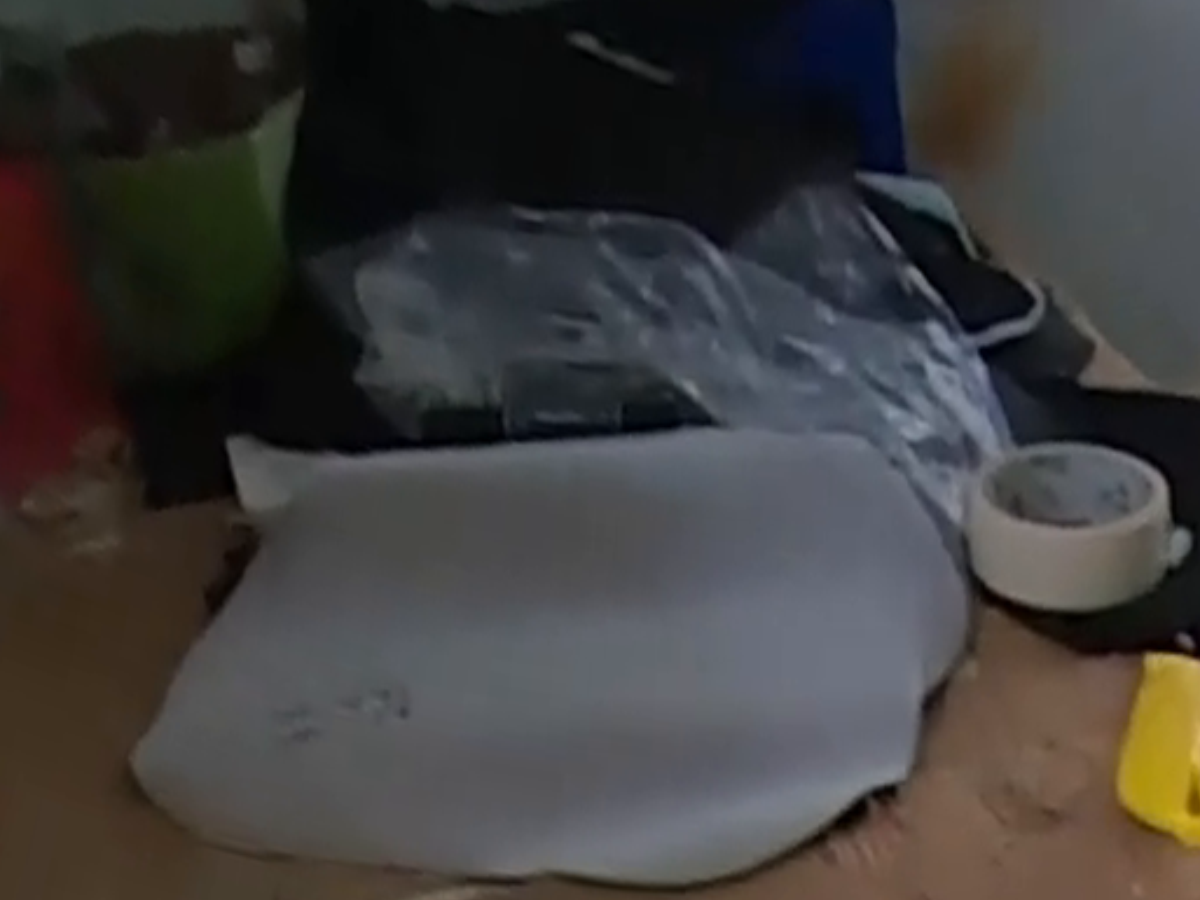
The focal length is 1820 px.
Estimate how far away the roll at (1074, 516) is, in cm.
88.4
